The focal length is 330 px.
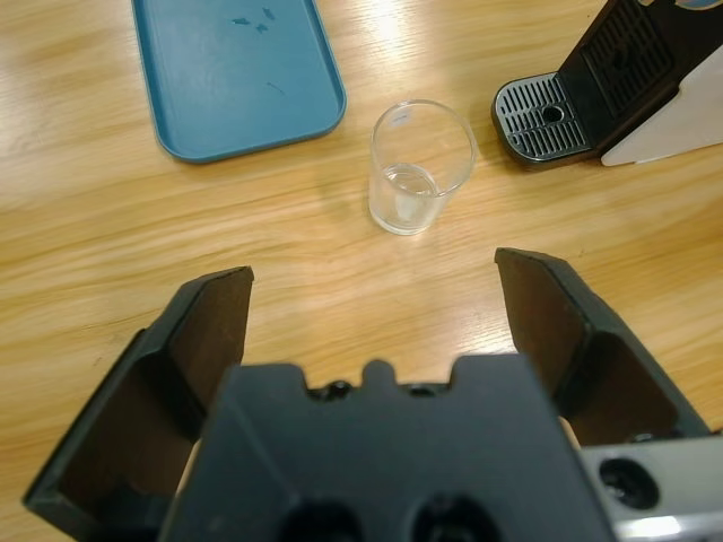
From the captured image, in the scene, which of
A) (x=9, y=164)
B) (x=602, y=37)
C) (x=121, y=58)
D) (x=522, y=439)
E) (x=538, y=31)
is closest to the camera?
(x=522, y=439)

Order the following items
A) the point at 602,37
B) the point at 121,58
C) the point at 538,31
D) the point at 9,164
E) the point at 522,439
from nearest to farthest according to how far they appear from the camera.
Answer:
the point at 522,439, the point at 602,37, the point at 9,164, the point at 121,58, the point at 538,31

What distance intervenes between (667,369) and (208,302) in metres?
0.374

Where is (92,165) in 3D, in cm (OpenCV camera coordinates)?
(-24.4, -11.2, 29.2)

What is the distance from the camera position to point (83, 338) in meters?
0.266

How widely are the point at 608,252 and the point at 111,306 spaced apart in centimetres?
43.6

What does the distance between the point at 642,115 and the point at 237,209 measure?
33.5 cm

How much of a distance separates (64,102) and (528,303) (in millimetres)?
425

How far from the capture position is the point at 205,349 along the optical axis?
88 mm

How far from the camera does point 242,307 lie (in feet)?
0.377

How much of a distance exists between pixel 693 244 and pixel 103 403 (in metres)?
0.448

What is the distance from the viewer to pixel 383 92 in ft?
1.065

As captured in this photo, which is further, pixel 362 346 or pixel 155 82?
pixel 155 82

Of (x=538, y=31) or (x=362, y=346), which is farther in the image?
(x=538, y=31)

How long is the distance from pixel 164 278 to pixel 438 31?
0.358m

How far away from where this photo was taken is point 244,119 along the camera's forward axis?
12.06 inches

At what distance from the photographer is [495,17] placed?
34.9cm

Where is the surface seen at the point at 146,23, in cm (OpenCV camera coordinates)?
(-21.7, -26.3, 31.8)

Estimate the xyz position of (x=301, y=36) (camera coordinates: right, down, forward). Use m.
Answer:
(-0.066, -0.250, 0.325)

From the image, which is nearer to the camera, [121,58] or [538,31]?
[121,58]

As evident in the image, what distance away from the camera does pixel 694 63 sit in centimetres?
20.0

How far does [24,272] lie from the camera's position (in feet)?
0.890

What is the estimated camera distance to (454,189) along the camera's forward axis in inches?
9.16
